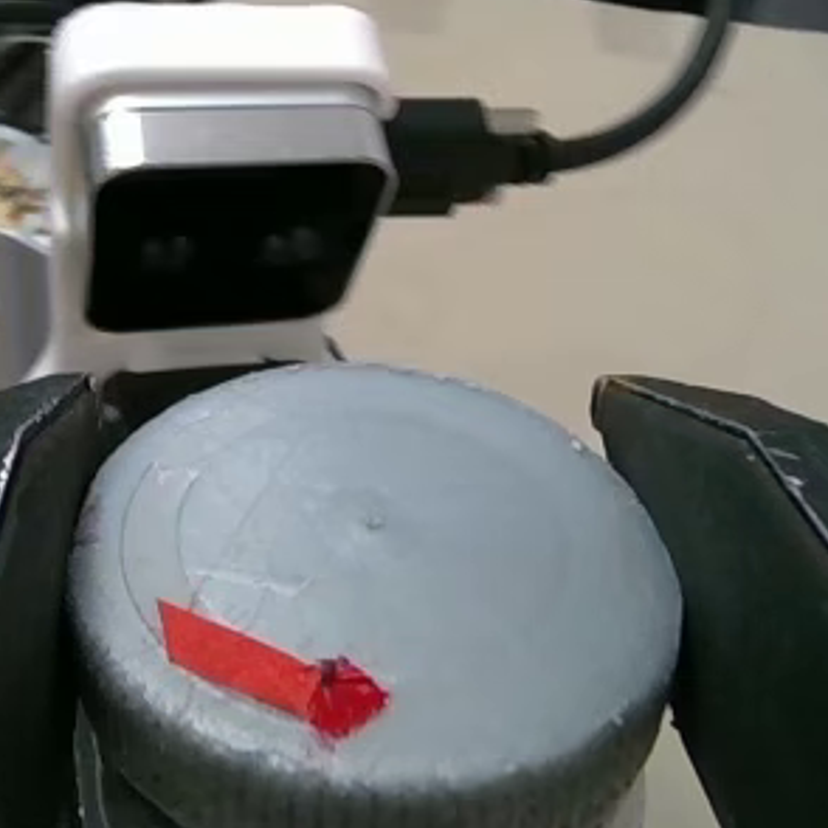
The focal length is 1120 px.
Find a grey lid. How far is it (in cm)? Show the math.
Pixel: (378, 584)
Opposite edges: (77, 534), (662, 713)
Size in the image = √((662 - 77)² + (713 - 534)²) = 612 px
Real size ≈ 4.3 cm
Distance = focal length × real size / size in the image = 1120 × 4.3 / 612 = 7.9 cm
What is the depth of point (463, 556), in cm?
8.2
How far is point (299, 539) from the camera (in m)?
0.08
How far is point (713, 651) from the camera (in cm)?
7.9
